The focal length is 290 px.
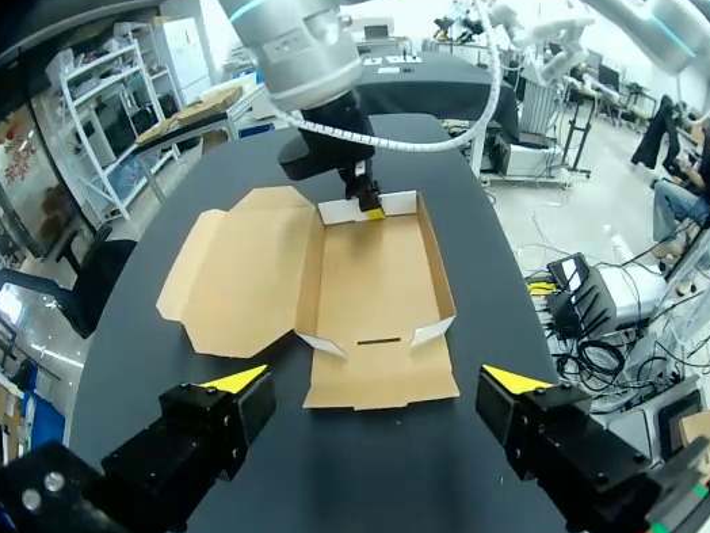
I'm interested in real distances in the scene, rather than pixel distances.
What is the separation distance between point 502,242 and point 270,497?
413mm

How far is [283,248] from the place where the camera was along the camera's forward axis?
1.097 feet

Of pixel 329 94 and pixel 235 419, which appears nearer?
pixel 235 419

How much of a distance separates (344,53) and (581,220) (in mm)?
1844

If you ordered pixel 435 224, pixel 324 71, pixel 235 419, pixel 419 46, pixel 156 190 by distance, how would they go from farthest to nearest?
pixel 419 46
pixel 156 190
pixel 435 224
pixel 324 71
pixel 235 419

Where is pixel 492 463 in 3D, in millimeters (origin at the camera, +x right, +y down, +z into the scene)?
(120, 177, 189)

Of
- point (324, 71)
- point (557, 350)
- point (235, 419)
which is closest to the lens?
point (235, 419)

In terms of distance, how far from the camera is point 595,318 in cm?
78.0

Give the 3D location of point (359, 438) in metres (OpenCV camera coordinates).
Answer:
(0.002, 0.157, 0.227)

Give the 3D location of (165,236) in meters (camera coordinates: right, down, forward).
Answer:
(-0.390, -0.063, 0.491)

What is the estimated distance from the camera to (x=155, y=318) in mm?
357

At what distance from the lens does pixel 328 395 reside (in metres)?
0.253

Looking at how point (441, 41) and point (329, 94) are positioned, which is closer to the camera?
point (329, 94)

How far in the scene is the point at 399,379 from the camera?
0.256 metres

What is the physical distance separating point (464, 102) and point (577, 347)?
3.639 ft

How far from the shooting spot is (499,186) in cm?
163.5

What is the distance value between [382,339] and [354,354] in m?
0.034

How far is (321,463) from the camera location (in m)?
0.215

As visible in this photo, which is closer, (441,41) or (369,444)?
(369,444)

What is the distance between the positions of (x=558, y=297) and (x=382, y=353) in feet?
3.487

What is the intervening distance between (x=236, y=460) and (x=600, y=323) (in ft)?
3.814

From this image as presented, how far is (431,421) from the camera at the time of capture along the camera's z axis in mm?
228

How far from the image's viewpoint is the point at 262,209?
382mm
